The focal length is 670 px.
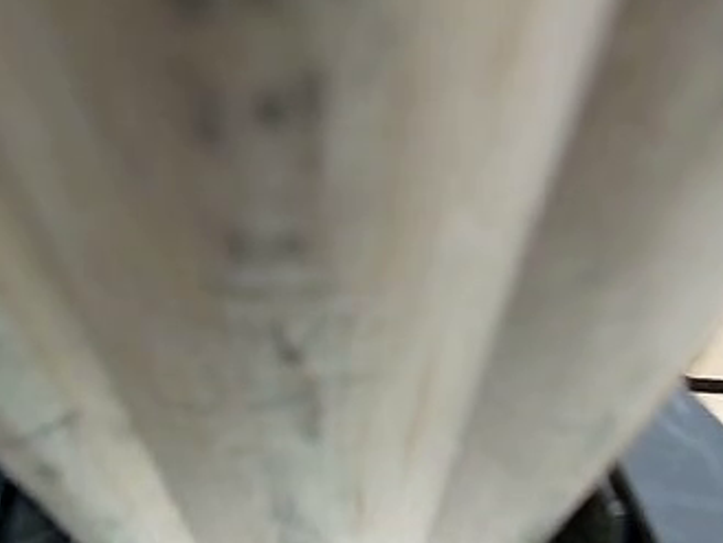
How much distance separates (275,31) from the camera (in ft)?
0.144

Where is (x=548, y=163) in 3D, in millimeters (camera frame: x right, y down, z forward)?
(13, -8, 48)

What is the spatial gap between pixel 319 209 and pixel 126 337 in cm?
1.9

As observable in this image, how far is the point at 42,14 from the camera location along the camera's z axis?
0.043 m

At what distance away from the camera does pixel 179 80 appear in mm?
45

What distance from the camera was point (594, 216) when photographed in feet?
0.170

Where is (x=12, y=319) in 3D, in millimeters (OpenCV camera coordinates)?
(-28, 4, 53)

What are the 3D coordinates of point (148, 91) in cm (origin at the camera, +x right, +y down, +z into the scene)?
(-1.5, -1.3, 4.5)

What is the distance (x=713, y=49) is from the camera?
0.151 ft

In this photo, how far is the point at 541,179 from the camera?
4.9cm

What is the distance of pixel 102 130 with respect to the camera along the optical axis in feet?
0.151

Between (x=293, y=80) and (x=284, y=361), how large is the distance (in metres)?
0.022

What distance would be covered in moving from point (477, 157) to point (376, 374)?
2.0cm

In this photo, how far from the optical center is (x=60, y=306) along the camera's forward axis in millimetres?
53

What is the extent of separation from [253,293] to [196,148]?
0.46 inches

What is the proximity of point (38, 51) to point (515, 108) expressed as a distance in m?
0.033

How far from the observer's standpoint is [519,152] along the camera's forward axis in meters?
0.048

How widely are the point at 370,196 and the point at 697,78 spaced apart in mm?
24
